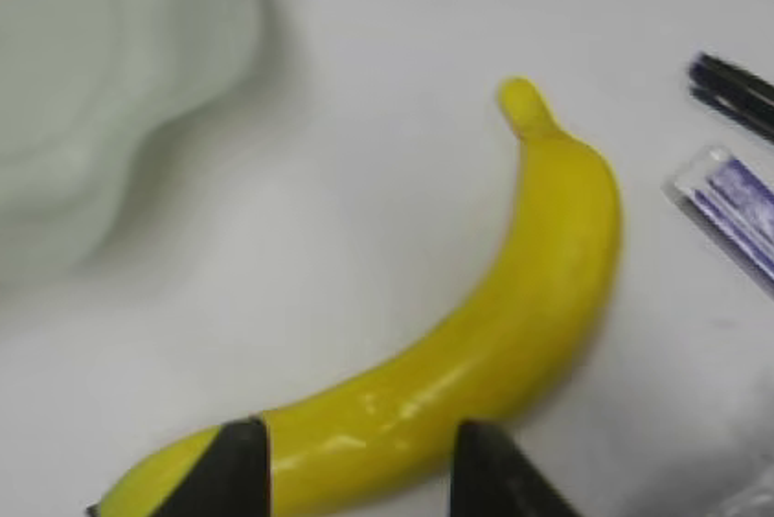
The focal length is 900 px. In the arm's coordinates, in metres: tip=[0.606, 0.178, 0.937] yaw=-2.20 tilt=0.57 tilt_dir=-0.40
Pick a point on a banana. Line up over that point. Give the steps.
Banana: pixel (363, 438)
Spot straight below the gripper: (413, 451)
Gap right in the picture ~ -0.014 m
Gap up in the picture ~ 0.002 m
Picture right, in the arm's axes = (cos(yaw), sin(yaw)) = (cos(-2.20), sin(-2.20)) = (-0.589, -0.808)
Picture up, in the arm's axes = (-sin(yaw), cos(yaw)) = (0.808, -0.589)
Move = gap right * picture right + gap up * picture up = -0.014 * (-0.589, -0.808) + 0.002 * (0.808, -0.589) = (0.010, 0.010) m
Target = tip + move = (0.606, 0.178) + (0.010, 0.010) = (0.616, 0.188) m
Length of the move = sqrt(0.010**2 + 0.010**2) = 0.014 m
Lined up before the move (within 0.02 m)? 0.014 < 0.02, so yes
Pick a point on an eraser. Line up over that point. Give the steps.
Eraser: pixel (717, 190)
Spot straight below the gripper: (413, 451)
Gap right in the picture ~ 0.089 m
Gap up in the picture ~ 0.076 m
Picture right, in the arm's axes = (cos(yaw), sin(yaw)) = (cos(-2.20), sin(-2.20)) = (-0.589, -0.808)
Picture up, in the arm's axes = (-sin(yaw), cos(yaw)) = (0.808, -0.589)
Move = gap right * picture right + gap up * picture up = 0.089 * (-0.589, -0.808) + 0.076 * (0.808, -0.589) = (0.009, -0.117) m
Target = tip + move = (0.606, 0.178) + (0.009, -0.117) = (0.615, 0.061) m
Length of the move = sqrt(0.009**2 + (-0.117)**2) = 0.117 m
Lined up before the move (within 0.02 m)? 0.117 >= 0.02, so no
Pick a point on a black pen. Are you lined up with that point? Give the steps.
Black pen: pixel (734, 92)
Spot straight below the gripper: (413, 451)
Gap right in the picture ~ 0.097 m
Gap up in the picture ~ 0.109 m
Picture right, in the arm's axes = (cos(yaw), sin(yaw)) = (cos(-2.20), sin(-2.20)) = (-0.589, -0.808)
Picture up, in the arm's axes = (-sin(yaw), cos(yaw)) = (0.808, -0.589)
Move = gap right * picture right + gap up * picture up = 0.097 * (-0.589, -0.808) + 0.109 * (0.808, -0.589) = (0.031, -0.143) m
Target = tip + move = (0.606, 0.178) + (0.031, -0.143) = (0.637, 0.035) m
Length of the move = sqrt(0.031**2 + (-0.143)**2) = 0.146 m
Lined up (within 0.02 m)? 0.146 >= 0.02, so no
